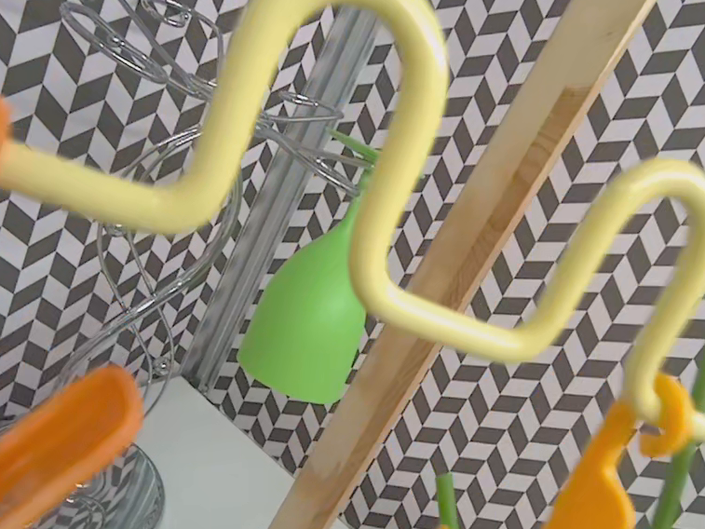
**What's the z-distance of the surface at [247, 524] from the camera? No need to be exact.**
21 in

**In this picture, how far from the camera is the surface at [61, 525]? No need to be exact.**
17 in

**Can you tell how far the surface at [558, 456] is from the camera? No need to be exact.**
23 in

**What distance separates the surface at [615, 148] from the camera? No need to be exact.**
21 in

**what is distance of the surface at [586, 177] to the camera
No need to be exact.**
22 in

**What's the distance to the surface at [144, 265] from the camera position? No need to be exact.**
23 in

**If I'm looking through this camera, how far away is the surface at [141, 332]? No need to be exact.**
25 in

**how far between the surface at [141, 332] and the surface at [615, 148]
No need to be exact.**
19 in

